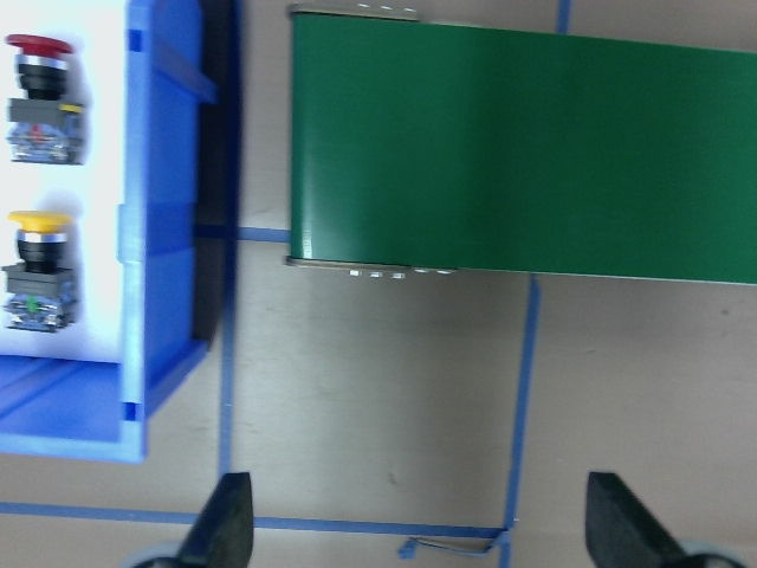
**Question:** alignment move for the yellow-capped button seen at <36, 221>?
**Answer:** Left by 24.6cm; up by 7.8cm.

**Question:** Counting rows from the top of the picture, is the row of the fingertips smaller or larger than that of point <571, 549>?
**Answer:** Smaller.

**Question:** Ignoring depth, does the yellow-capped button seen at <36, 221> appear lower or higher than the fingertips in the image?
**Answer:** Higher.

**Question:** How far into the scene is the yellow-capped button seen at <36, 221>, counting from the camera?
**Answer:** Approx. 36.9cm.

